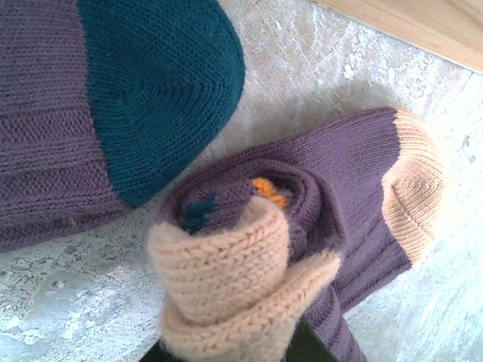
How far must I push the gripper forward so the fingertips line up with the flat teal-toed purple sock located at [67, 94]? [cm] approximately 0.9cm
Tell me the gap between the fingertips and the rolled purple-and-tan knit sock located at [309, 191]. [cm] approximately 3.5cm
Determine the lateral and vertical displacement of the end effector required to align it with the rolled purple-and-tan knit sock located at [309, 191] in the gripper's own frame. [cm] right: 2.2cm, up: 2.2cm
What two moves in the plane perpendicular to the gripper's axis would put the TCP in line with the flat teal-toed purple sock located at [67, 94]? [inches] left: 1.6in, up: 2.1in
